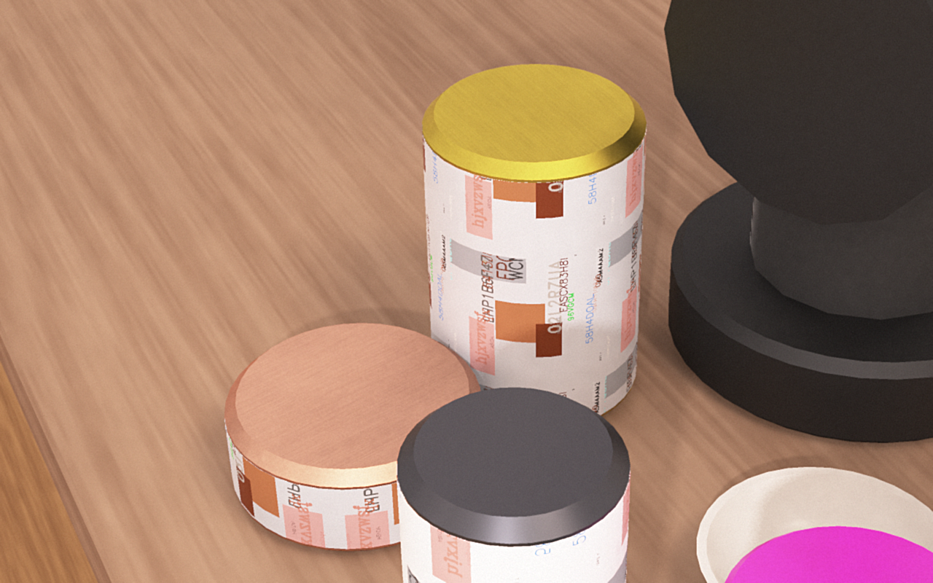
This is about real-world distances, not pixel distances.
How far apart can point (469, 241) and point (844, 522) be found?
15.0 centimetres

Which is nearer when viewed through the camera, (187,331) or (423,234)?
(187,331)

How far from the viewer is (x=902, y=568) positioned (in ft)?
1.301

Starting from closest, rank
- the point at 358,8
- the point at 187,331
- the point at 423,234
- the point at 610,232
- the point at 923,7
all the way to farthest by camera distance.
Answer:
the point at 923,7 < the point at 610,232 < the point at 187,331 < the point at 423,234 < the point at 358,8

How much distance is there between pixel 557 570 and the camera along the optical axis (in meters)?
0.373

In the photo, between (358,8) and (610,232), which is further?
(358,8)

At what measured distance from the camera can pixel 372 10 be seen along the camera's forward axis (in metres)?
0.876

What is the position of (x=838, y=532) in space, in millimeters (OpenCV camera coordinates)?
(89, 57, 407)

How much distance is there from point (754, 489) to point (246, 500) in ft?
0.539

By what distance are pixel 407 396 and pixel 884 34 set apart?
18.9 cm

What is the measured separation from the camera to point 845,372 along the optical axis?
57.1cm

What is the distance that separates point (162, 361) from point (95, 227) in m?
0.102

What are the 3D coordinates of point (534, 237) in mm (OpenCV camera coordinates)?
(22, -17, 546)

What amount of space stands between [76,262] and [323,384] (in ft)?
0.567

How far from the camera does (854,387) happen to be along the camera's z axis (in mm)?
572

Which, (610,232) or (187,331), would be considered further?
(187,331)

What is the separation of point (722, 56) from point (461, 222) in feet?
0.327

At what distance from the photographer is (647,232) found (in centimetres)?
70.1

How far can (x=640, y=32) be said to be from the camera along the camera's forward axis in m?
0.849

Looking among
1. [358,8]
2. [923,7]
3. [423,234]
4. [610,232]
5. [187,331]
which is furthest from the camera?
[358,8]

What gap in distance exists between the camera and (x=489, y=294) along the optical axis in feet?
1.849

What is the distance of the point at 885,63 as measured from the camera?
51.0 cm

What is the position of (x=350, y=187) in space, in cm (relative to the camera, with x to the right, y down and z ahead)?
(-5.0, -4.5, 73.5)
